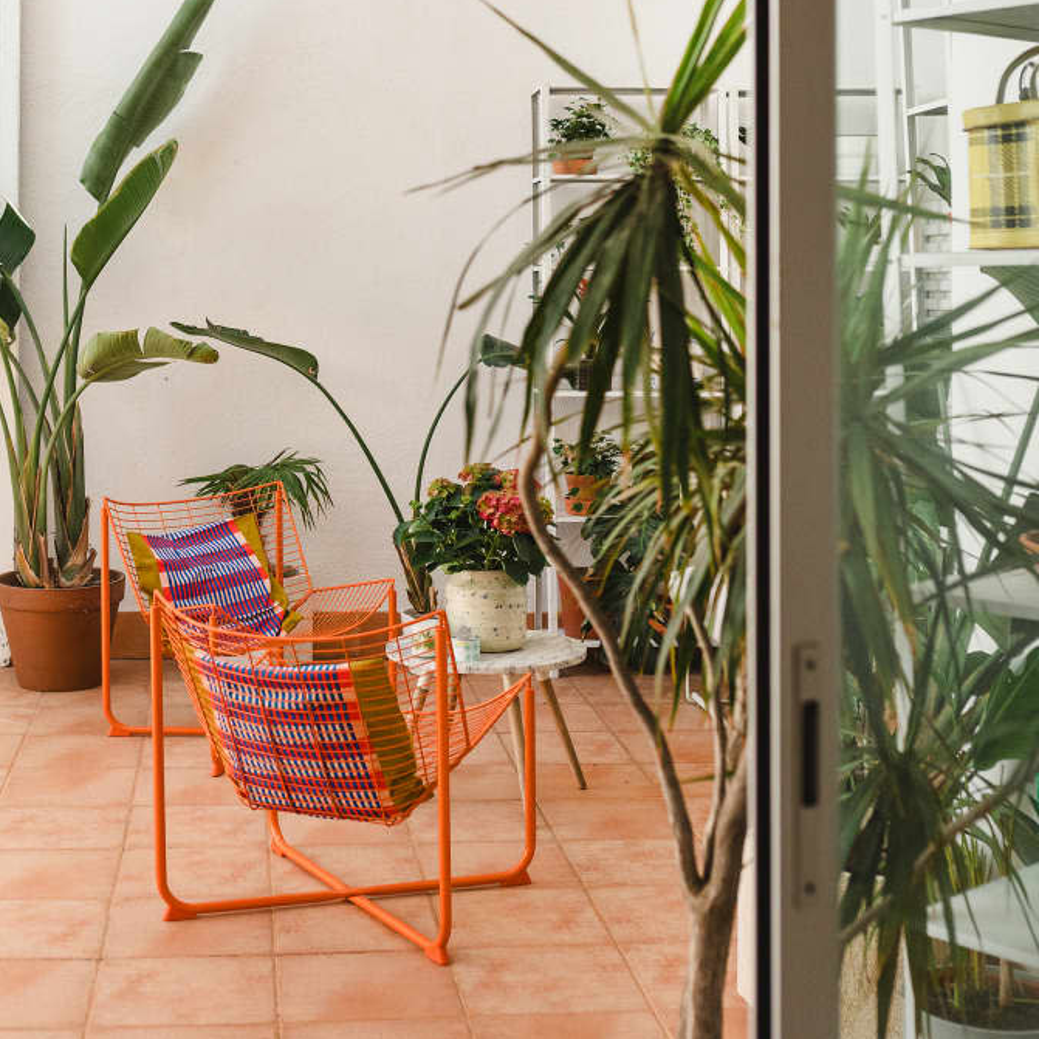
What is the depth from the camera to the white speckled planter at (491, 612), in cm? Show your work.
Edge pixels: (443, 606), (527, 606)
Real size across the view ≈ 21.6 cm
Apparent size = 527 - 443 = 84 px
Focal length ≈ 1570 px
Distance = focal length * real size / apparent size = 1570 * 21.6 / 84 = 403.7 cm
